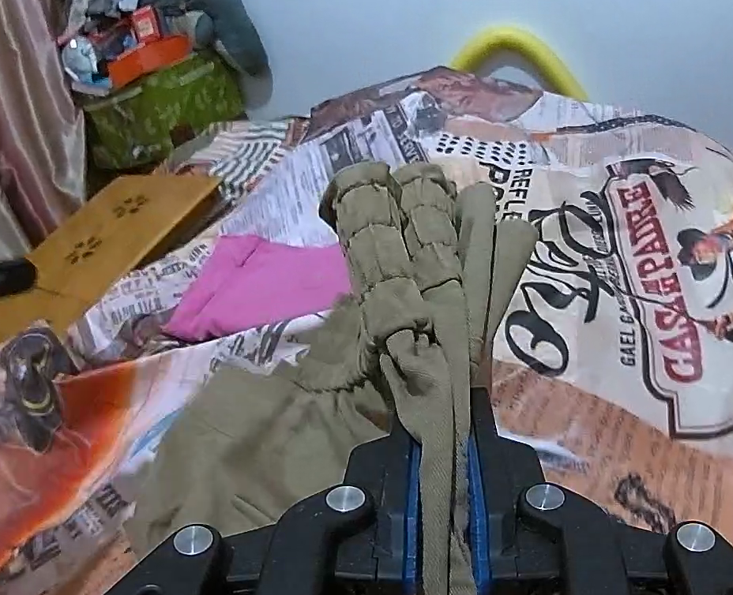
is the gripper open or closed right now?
it's closed, pinching some fabric between its jaws.
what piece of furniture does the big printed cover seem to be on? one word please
bed
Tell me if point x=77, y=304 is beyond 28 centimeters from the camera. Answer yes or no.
Yes.
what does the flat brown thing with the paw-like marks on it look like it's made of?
it looks like it's made of wood.
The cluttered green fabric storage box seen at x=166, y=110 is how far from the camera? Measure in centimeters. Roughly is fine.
Around 141 centimeters.
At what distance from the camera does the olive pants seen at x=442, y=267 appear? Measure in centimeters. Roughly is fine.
Around 13 centimeters.
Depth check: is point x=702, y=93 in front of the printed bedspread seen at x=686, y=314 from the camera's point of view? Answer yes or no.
No.
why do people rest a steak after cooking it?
so it keeps its juices
